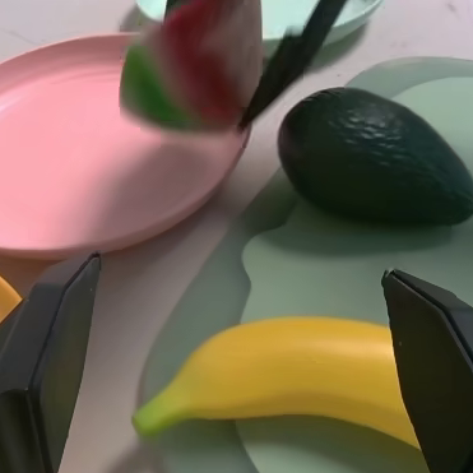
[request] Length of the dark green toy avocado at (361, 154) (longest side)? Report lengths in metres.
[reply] It's about 0.083 metres long.
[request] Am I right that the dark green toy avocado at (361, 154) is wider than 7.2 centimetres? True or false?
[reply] False.
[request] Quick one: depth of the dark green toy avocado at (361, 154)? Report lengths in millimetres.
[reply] Looks like 207 millimetres.
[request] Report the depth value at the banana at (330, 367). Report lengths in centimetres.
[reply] The banana at (330, 367) sits about 16.0 centimetres away.
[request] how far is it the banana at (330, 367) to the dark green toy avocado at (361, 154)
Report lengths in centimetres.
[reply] Around 9.4 centimetres, point to point.
